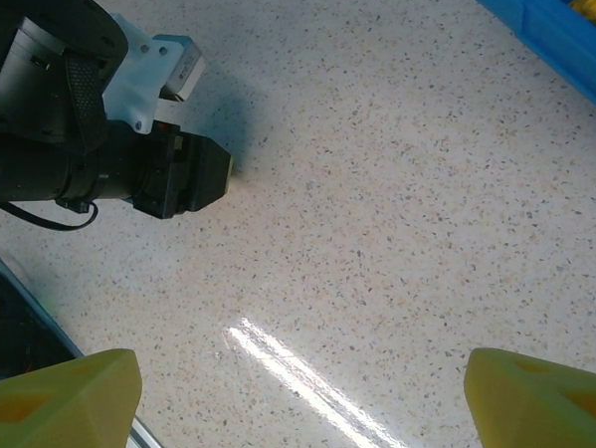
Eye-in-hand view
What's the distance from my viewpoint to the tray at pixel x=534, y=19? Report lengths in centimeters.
It's roughly 23.7cm from the lens.
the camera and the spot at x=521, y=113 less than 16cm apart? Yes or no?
no
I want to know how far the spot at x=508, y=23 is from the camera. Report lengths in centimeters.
Depth: 26.0cm.
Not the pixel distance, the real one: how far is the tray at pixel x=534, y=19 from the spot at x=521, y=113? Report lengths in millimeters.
Somewhere around 64mm.
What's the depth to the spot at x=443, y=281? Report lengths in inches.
11.3in from the camera.
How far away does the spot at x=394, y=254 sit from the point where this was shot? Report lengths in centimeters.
That's 30.2cm.
